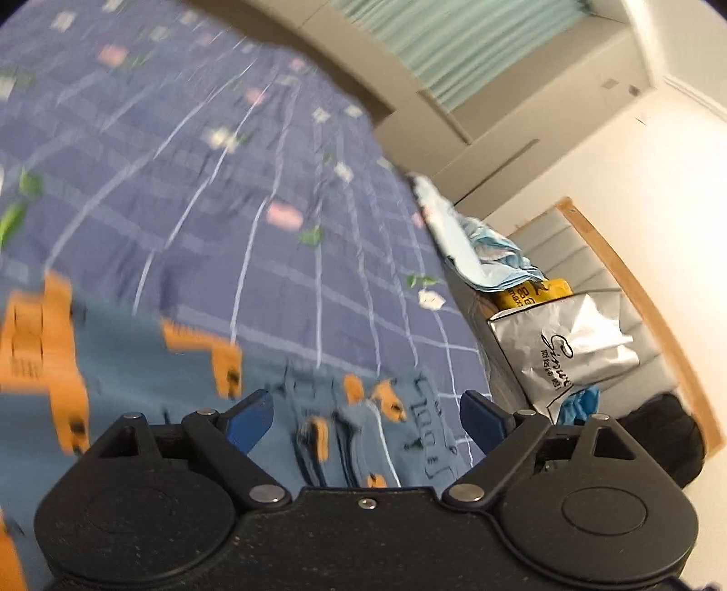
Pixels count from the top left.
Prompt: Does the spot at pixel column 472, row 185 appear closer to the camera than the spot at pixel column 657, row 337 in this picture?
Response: No.

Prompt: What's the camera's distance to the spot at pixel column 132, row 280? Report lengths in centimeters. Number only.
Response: 16.0

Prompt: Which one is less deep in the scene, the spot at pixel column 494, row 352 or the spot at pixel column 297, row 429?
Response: spot at pixel column 297, row 429

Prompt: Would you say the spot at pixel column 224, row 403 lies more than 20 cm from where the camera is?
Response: No.

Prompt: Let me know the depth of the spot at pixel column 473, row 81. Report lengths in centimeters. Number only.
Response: 175.8

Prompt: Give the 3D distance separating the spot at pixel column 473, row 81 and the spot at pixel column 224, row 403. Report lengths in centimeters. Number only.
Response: 235.7

